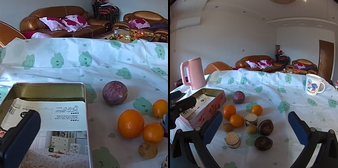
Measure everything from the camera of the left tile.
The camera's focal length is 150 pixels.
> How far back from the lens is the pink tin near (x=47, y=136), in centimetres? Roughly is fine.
About 21 centimetres from the camera.
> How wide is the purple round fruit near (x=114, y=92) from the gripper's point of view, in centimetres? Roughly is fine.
Close to 5 centimetres.
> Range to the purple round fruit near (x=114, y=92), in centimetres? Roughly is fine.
It's roughly 29 centimetres from the lens.
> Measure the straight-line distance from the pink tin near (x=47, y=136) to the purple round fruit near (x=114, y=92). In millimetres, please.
It comes to 148 millimetres.
